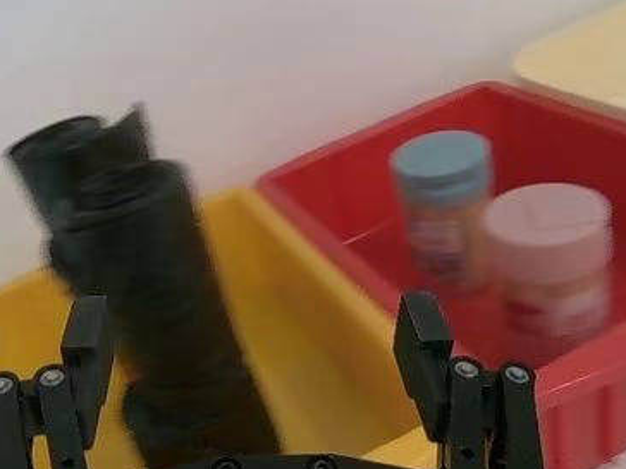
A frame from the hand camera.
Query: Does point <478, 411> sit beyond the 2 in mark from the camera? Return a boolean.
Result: true
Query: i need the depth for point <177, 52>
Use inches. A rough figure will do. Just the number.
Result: 17
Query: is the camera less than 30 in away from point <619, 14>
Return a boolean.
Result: true
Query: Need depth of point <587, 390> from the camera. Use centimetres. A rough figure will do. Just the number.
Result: 23
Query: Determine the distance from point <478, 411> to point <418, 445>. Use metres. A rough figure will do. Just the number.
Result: 0.08
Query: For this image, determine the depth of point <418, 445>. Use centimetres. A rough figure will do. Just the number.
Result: 22
